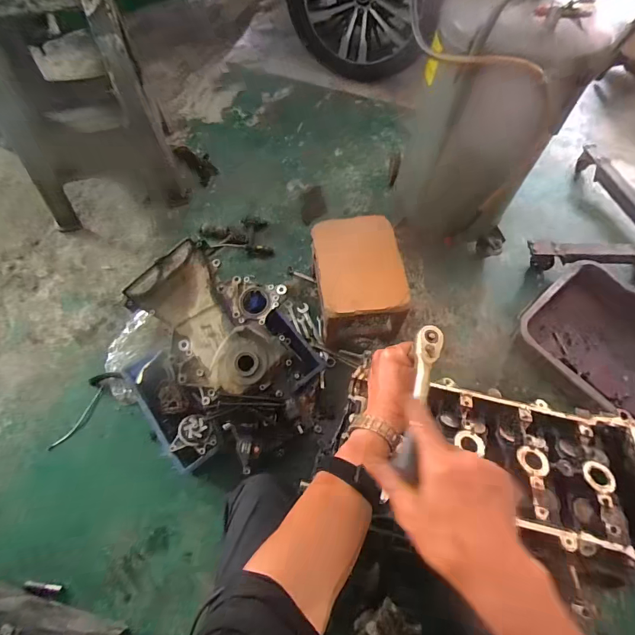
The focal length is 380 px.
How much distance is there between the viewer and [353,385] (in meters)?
0.569

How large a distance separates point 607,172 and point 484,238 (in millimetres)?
707

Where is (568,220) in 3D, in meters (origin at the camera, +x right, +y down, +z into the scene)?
(0.800, -0.311, 1.215)

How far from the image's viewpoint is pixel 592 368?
114.2cm

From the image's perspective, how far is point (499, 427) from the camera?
1.826 ft

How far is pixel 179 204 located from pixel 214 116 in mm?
577

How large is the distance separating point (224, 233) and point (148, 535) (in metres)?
0.878

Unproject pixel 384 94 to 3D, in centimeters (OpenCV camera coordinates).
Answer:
(31.8, -105.5, 180.3)

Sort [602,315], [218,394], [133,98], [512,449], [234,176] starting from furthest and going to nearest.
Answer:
[234,176], [602,315], [133,98], [218,394], [512,449]

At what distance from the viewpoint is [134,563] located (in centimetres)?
80.8

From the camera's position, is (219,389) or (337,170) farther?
(337,170)

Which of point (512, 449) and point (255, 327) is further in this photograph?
point (255, 327)

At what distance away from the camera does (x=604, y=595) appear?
2.857ft

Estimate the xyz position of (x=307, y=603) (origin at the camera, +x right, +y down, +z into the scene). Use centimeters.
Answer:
(-0.7, 21.8, 29.1)

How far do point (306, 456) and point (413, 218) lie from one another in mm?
878

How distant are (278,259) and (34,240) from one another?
2.477 ft

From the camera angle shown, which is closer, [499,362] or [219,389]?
[219,389]

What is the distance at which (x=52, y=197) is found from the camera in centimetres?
125.4

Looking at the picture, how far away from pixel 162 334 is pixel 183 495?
0.385 metres

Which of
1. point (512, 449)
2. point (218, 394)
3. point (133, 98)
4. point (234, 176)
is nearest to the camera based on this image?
point (512, 449)

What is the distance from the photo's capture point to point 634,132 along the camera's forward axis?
1.827 m

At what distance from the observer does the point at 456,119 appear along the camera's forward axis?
1.151 meters

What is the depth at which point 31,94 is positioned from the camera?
40.19 inches
